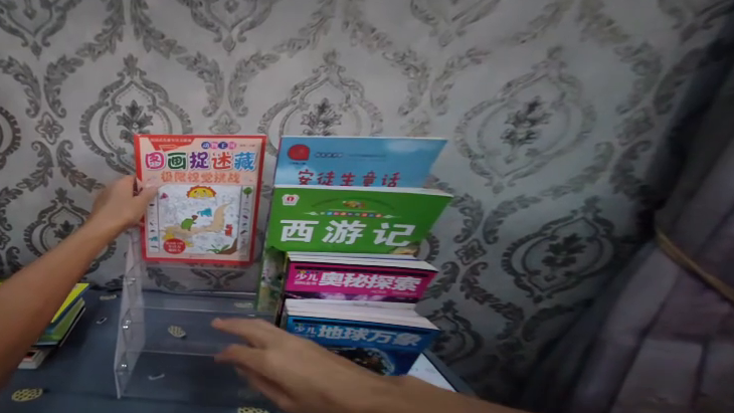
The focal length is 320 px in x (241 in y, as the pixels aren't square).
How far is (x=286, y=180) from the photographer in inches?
15.04

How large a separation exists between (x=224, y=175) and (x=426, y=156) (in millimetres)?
225

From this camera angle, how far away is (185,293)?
639 mm

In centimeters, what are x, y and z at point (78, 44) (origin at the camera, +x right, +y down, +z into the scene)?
(-46.3, -39.4, 44.9)

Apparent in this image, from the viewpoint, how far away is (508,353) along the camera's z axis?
40.57 inches

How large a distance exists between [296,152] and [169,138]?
16.1cm

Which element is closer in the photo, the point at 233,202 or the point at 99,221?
the point at 99,221

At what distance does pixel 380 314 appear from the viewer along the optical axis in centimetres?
37.9

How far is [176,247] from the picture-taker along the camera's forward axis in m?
0.396

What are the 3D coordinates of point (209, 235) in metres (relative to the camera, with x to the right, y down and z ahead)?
(-0.198, 0.048, 0.410)

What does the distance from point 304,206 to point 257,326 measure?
0.174 metres

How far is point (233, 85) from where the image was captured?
573mm

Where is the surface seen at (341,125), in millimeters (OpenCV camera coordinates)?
(-48, -198, 665)

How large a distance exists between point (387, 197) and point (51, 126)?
62.3cm

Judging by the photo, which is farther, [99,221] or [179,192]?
[179,192]

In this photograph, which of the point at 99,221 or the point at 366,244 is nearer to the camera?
the point at 99,221

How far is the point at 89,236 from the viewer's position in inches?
8.96

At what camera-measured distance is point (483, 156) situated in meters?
0.799

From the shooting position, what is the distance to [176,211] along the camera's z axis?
385 mm

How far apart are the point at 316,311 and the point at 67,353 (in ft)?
1.398

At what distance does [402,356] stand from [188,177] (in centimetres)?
37.8
